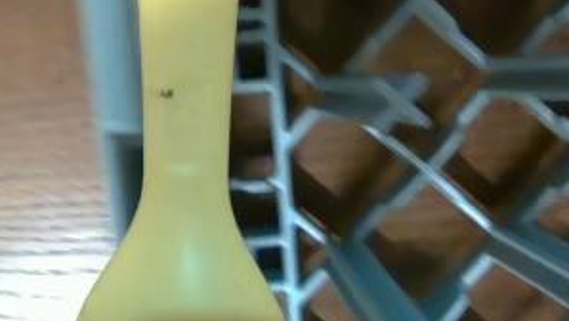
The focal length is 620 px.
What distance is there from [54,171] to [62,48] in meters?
0.043

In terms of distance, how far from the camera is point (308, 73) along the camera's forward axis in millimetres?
215

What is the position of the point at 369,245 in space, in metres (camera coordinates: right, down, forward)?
(0.029, 0.030, 0.225)

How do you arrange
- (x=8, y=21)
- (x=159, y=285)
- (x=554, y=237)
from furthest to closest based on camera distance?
(x=554, y=237) > (x=8, y=21) > (x=159, y=285)

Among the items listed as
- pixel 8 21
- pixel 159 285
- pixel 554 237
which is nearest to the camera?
pixel 159 285

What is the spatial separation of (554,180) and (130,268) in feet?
0.600

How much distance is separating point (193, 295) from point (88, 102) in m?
0.143

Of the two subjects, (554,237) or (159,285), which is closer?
(159,285)

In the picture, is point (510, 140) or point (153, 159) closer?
point (153, 159)

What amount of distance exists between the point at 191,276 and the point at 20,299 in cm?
16.2

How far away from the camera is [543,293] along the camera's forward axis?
9.19 inches

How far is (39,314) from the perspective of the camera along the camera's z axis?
21.9cm

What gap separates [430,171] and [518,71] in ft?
0.138

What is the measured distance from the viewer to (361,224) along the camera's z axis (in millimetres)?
223

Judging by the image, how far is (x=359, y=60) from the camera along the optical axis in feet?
0.710

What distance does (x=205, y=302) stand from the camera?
8.4cm

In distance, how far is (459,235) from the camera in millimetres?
230

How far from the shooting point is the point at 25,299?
217 millimetres

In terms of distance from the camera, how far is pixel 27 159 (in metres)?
0.210

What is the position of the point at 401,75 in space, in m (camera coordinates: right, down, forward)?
(0.038, -0.028, 0.219)

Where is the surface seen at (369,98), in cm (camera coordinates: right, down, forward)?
(2.7, -2.1, 21.8)

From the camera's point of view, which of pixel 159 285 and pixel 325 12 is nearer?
pixel 159 285
